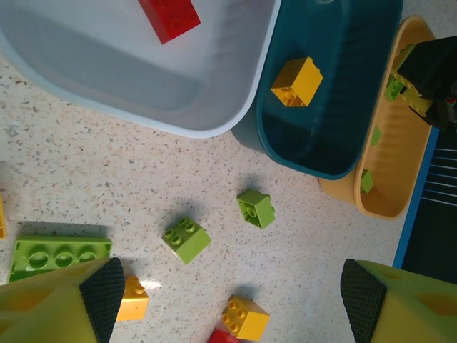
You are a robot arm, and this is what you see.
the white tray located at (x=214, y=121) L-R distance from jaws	Left: 1.4cm.
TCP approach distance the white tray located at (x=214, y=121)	13.3cm.
